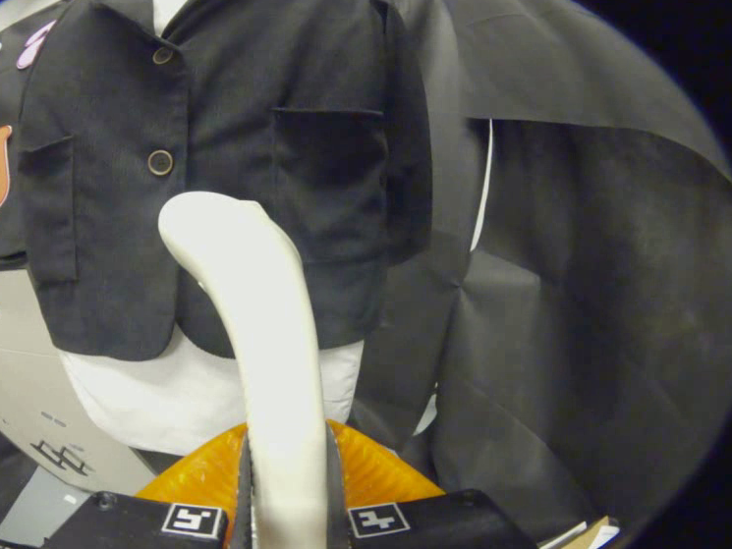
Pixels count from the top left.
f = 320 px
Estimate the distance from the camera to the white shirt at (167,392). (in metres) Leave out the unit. 0.225
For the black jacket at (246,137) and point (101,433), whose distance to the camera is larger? point (101,433)
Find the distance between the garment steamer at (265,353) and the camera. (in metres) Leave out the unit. 0.107
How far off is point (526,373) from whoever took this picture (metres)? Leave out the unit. 0.652
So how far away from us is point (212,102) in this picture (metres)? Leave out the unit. 0.172
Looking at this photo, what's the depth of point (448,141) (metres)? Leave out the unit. 0.736
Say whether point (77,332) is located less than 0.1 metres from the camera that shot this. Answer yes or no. no
